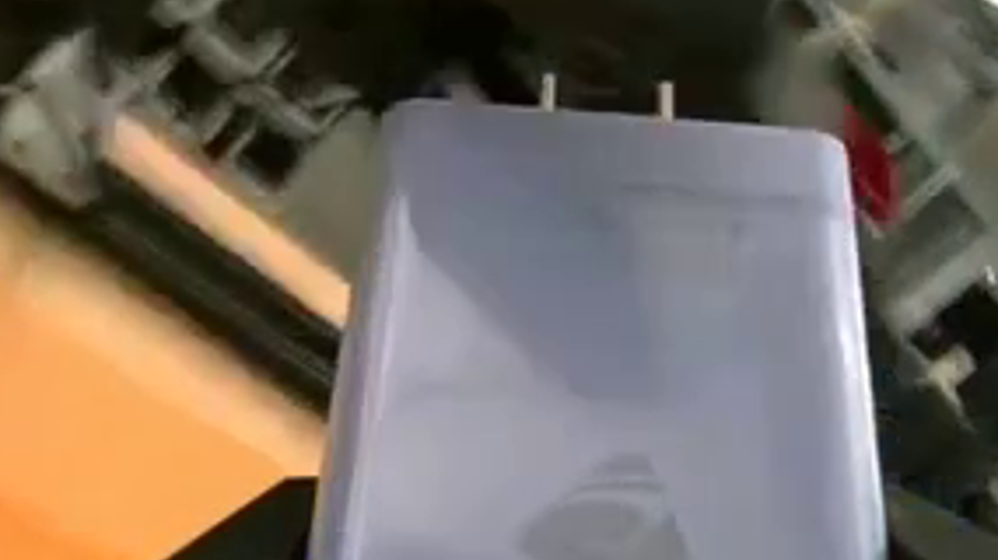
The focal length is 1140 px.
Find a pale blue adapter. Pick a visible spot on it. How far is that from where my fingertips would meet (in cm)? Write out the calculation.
Where the fingertips would meet: pixel (566, 522), depth ≈ 10.9 cm
Pale blue adapter: pixel (600, 435), depth ≈ 9.4 cm
Ahead = object depth − fingertip depth = 9.4 − 10.9 = -1.5 cm
Right of the fingertips ≈ 0.1 cm
Down from the fingertips ≈ -1.0 cm
Straight-line distance = √(ahead² + right² + down²) = √((-1.5)² + 0.1² + (-1.0)²) = 1.8 cm
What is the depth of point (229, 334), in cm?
59.0
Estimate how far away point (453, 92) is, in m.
0.175
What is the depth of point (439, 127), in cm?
10.9
